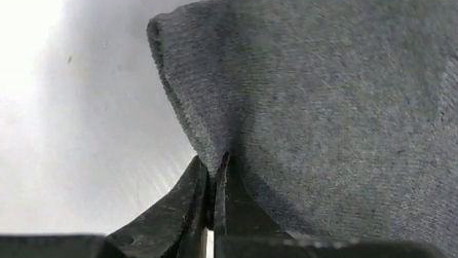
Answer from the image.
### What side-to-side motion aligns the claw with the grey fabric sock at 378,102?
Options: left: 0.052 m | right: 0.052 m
right: 0.052 m

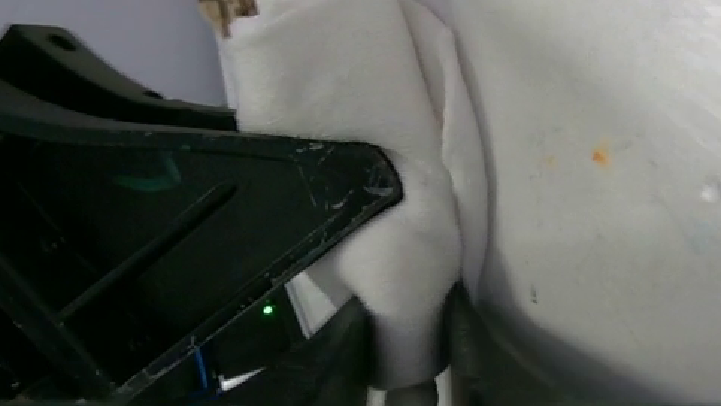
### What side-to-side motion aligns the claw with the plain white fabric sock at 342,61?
Left: 0.014 m

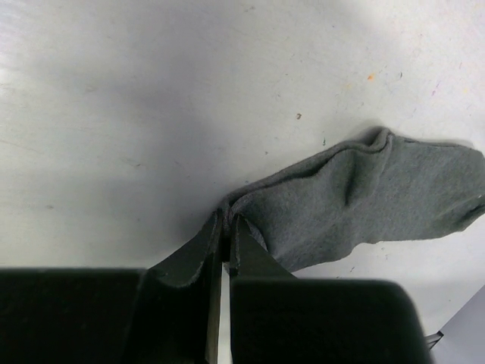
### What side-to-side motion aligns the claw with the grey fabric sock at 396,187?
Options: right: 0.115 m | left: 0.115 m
right: 0.115 m

